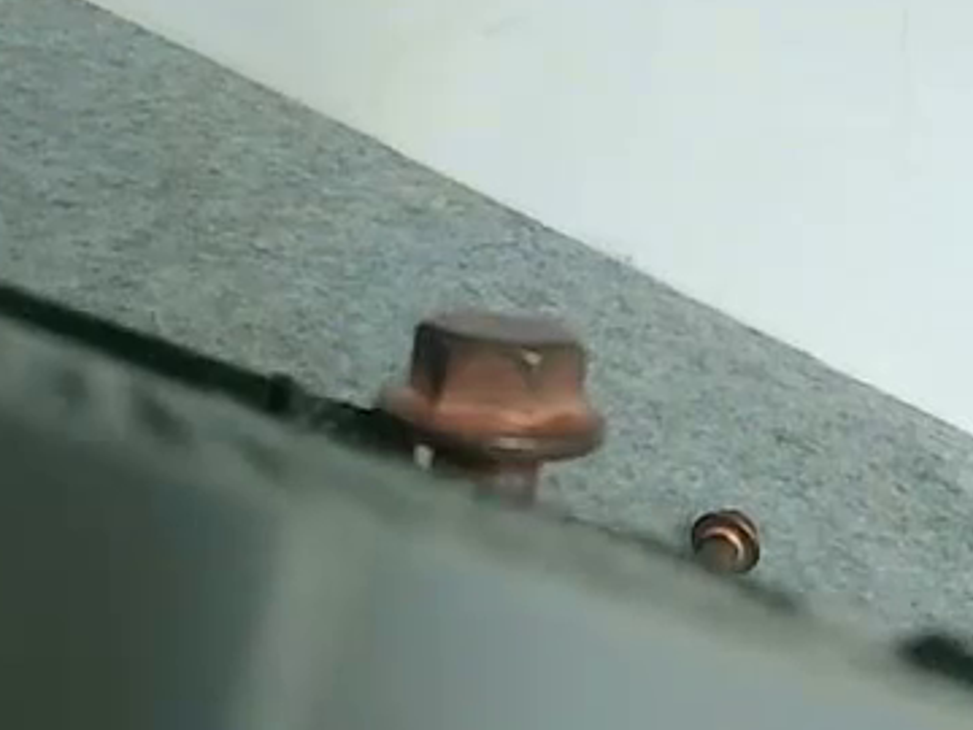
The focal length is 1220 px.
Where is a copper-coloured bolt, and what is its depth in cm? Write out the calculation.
Pixel: (725, 539)
Opposite edges: (690, 540), (758, 540)
Size in pixels = 758 - 690 = 68 px
Actual size: about 2.1 cm
Distance = focal length * actual size / size in pixels = 1220 * 2.1 / 68 = 37.7 cm
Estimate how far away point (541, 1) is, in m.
0.502
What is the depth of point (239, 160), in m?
0.519
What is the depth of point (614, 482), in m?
0.382
